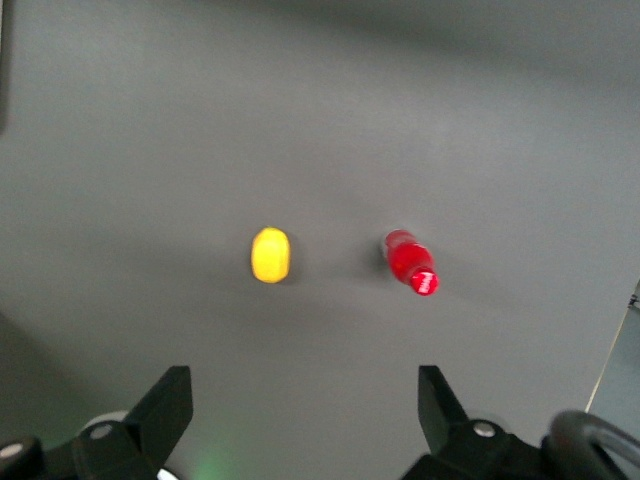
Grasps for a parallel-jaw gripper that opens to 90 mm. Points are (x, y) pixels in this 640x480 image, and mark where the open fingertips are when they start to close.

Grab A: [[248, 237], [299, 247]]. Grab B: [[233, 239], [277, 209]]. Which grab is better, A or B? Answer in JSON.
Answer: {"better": "A", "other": "misses"}

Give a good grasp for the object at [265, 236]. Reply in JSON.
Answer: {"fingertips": [[249, 252], [297, 253]]}

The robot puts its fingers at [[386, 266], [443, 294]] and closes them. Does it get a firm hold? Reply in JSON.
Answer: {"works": true}

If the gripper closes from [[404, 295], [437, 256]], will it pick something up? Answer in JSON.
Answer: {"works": true}

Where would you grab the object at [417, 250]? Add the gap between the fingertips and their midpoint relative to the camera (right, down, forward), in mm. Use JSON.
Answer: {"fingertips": [[397, 284], [434, 257]], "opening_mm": 49, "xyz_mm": [99, 34, 418]}

